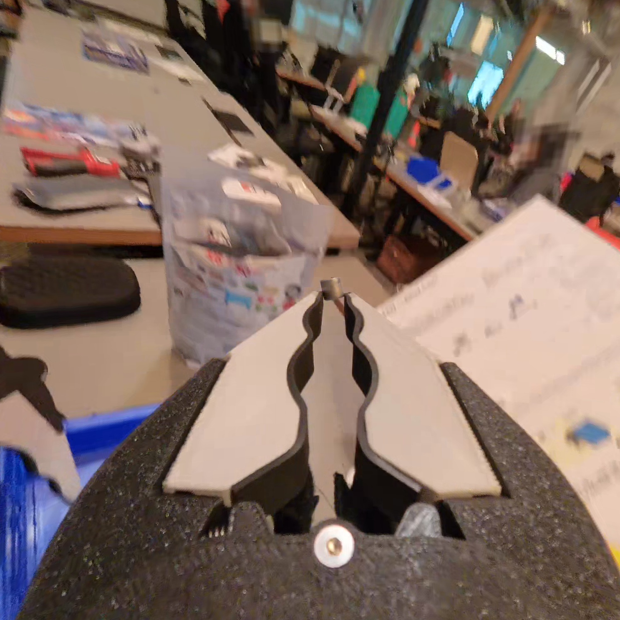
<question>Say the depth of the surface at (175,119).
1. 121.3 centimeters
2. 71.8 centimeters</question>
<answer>1. 121.3 centimeters</answer>
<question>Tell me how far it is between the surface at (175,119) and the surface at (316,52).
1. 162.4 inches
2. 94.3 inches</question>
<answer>1. 162.4 inches</answer>
